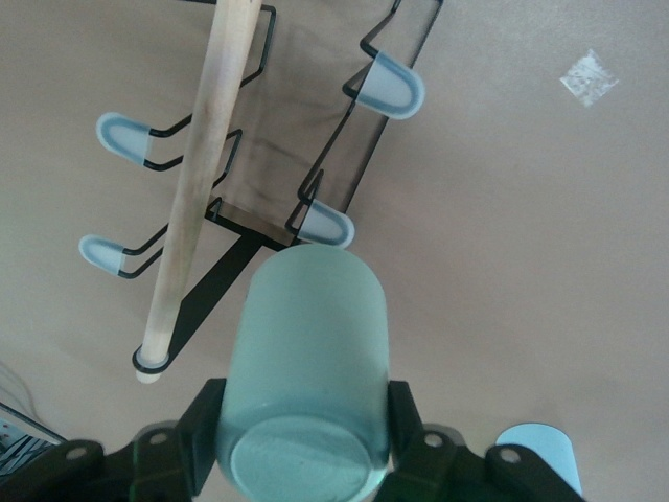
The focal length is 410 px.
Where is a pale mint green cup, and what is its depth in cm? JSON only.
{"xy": [303, 434], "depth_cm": 12.0}
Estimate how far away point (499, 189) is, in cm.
31.3
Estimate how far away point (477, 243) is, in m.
0.336
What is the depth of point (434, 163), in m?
0.312
